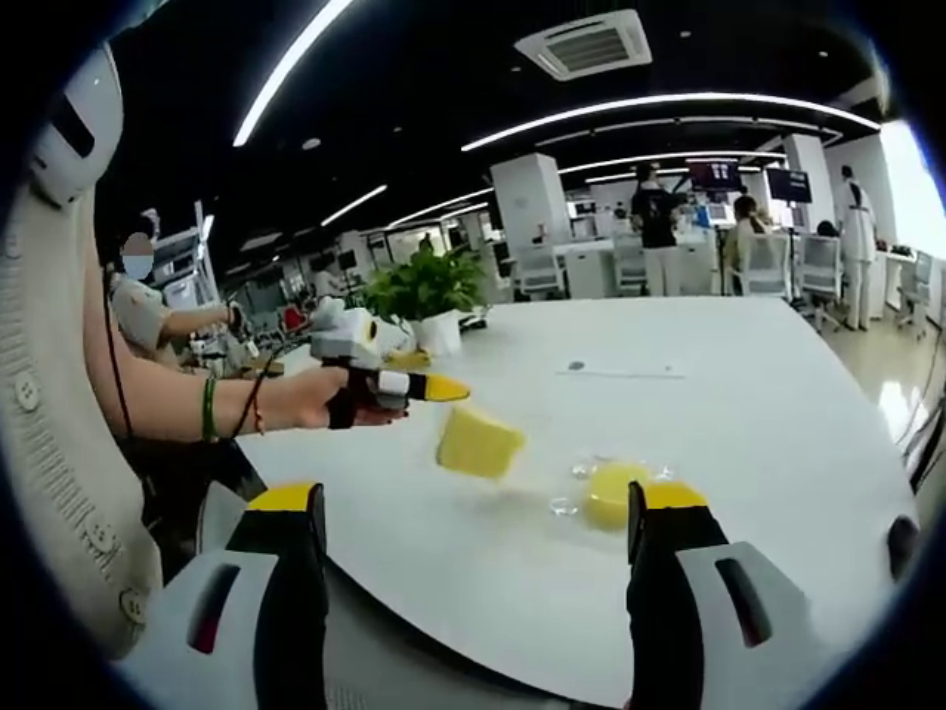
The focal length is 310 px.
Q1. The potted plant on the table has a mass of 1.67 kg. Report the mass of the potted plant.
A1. The potted plant has a mass of 1.67 kg.

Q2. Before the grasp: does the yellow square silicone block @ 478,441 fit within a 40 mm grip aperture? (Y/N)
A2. N

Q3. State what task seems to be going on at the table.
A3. Handling yellow objects with hand-held grippers

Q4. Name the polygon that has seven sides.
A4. Heptagon

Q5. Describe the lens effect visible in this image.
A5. Wide-angle fisheye distortion with dark corners

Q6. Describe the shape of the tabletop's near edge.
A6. The near edge of the tabletop looks curved in this view.

